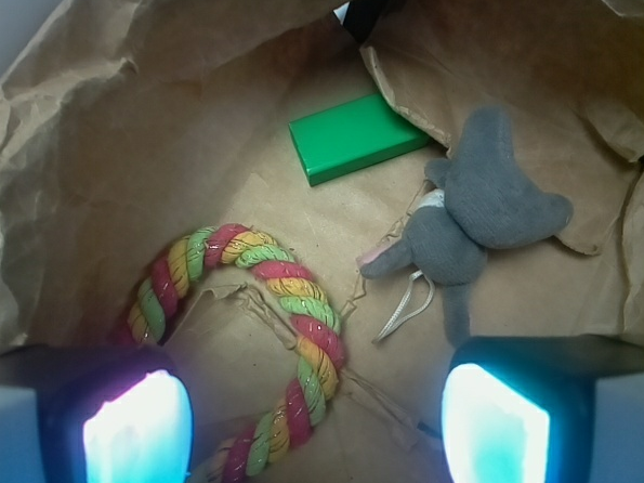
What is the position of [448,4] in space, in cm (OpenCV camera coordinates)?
(6.0, -11.1, 16.4)

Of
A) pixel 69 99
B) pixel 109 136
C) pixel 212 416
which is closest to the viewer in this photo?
pixel 69 99

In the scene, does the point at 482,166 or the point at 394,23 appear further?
the point at 394,23

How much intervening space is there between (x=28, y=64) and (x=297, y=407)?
0.14 m

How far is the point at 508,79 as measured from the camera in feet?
0.58

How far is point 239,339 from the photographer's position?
15.1 centimetres

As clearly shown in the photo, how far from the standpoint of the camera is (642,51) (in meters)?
0.12

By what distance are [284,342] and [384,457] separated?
0.198 feet

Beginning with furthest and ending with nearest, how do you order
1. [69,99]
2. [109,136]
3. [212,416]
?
[212,416] → [109,136] → [69,99]

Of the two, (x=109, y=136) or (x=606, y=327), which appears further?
(x=606, y=327)

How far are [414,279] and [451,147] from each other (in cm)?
6.0

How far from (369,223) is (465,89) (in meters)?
0.09

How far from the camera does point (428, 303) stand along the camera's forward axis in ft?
0.51

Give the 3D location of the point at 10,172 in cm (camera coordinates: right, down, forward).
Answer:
(-7.2, -1.6, 7.4)

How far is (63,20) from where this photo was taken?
88 millimetres

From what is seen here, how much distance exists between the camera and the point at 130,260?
0.476ft

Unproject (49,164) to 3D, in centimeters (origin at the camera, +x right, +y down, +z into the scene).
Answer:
(-7.0, -2.0, 8.5)

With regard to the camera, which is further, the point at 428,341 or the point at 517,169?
the point at 428,341

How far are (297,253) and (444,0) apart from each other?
13.7cm

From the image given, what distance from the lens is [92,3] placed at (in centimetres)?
9.0

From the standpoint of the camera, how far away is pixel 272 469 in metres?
0.14

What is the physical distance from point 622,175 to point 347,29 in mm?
152

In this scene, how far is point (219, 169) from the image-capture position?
0.17 meters
